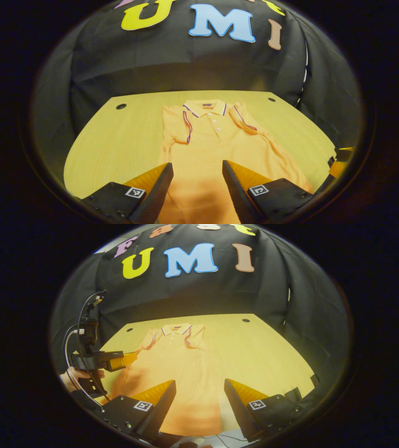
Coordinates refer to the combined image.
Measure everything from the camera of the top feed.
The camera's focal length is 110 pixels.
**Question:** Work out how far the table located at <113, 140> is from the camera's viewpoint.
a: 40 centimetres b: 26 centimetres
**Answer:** b: 26 centimetres

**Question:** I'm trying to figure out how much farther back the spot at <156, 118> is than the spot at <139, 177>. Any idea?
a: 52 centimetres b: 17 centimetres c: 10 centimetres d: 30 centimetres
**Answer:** d: 30 centimetres

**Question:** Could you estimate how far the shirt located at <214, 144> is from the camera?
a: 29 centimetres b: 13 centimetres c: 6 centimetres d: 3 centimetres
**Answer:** a: 29 centimetres

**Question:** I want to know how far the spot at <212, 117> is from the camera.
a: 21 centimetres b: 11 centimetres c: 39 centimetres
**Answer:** c: 39 centimetres

